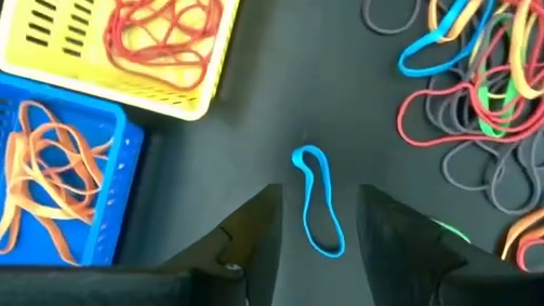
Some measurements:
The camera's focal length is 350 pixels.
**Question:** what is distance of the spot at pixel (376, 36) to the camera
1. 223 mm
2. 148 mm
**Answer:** 1. 223 mm

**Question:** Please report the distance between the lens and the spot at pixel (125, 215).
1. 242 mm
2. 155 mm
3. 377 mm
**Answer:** 1. 242 mm

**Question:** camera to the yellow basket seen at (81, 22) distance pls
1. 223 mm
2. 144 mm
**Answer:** 1. 223 mm

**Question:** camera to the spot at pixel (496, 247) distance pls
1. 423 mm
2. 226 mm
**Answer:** 2. 226 mm

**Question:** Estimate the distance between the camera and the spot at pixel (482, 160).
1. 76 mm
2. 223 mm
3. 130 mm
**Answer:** 2. 223 mm

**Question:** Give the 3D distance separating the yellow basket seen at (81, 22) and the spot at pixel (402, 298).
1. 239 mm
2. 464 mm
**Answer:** 1. 239 mm

